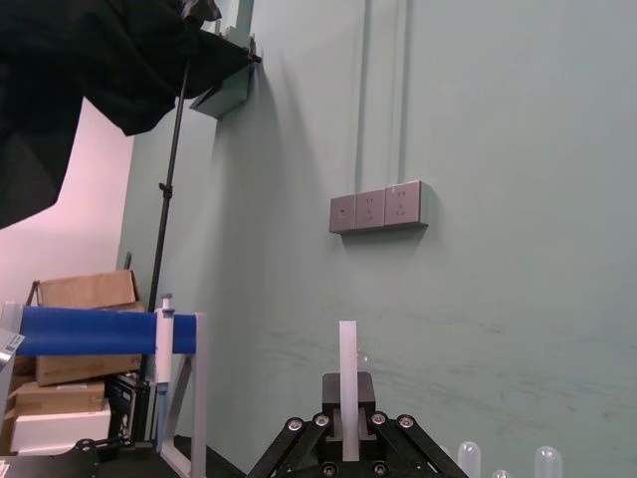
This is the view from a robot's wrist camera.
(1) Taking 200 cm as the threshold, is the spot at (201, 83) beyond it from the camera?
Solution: no
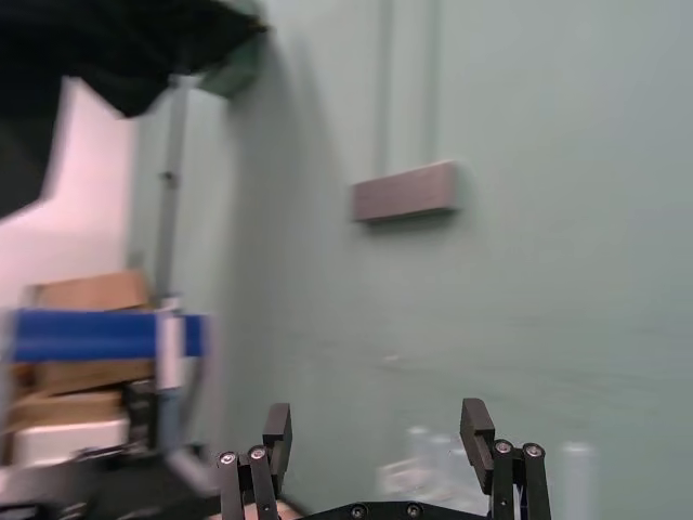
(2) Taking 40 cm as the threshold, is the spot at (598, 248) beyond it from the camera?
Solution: yes
